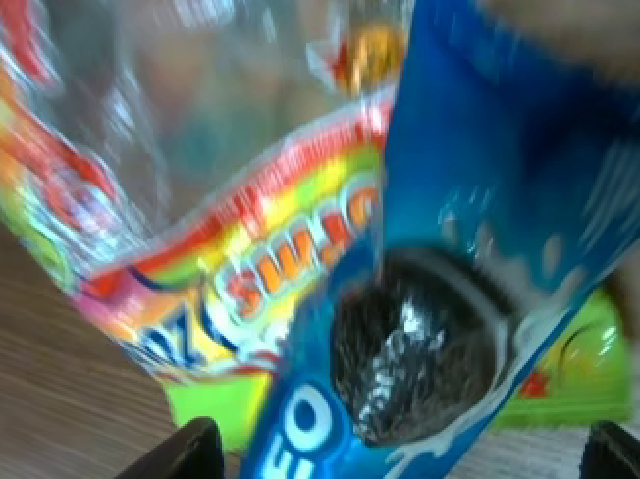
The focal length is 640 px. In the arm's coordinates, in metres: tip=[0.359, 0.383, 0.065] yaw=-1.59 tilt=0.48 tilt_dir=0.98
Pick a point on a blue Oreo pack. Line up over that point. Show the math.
Blue Oreo pack: at (425, 360)
Spot straight below the gripper: (450, 392)
Error right in the picture ≈ -0.004 m
Error up in the picture ≈ 0.007 m
Picture right, in the arm's axes = (cos(yaw), sin(yaw)) = (cos(-1.59), sin(-1.59)) = (-0.019, -1.000)
Picture up, in the arm's axes = (-sin(yaw), cos(yaw)) = (1.000, -0.019)
Move = error right * picture right + error up * picture up = -0.004 * (-0.019, -1.000) + 0.007 * (1.000, -0.019) = (0.007, 0.004) m
New position = tip + move = (0.359, 0.383) + (0.007, 0.004) = (0.366, 0.387) m
Length of the move = sqrt(0.007^2 + 0.004^2) = 0.008 m
Lined up already (within 0.02 m)? 0.008 < 0.02, so yes
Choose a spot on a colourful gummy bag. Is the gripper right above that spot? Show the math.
Colourful gummy bag: at (187, 126)
Spot straight below the gripper: (450, 392)
Error right in the picture ≈ -0.060 m
Error up in the picture ≈ 0.047 m
Picture right, in the arm's axes = (cos(yaw), sin(yaw)) = (cos(-1.59), sin(-1.59)) = (-0.019, -1.000)
Picture up, in the arm's axes = (-sin(yaw), cos(yaw)) = (1.000, -0.019)
Move = error right * picture right + error up * picture up = -0.060 * (-0.019, -1.000) + 0.047 * (1.000, -0.019) = (0.048, 0.059) m
New position = tip + move = (0.359, 0.383) + (0.048, 0.059) = (0.407, 0.442) m
Length of the move = sqrt(0.048^2 + 0.059^2) = 0.076 m
Lined up (within 0.02 m)? 0.076 >= 0.02, so no
